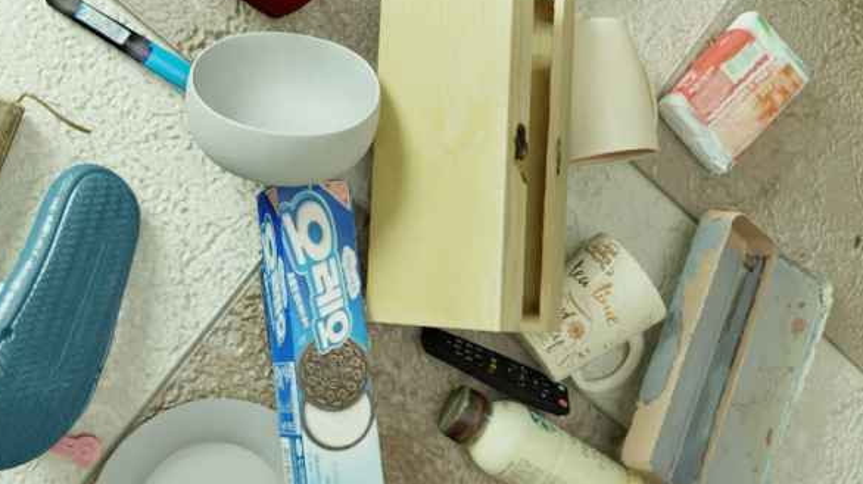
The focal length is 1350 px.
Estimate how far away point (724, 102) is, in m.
1.068
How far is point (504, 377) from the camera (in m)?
1.006
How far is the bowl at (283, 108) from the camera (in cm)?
93.3
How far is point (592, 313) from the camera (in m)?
0.988
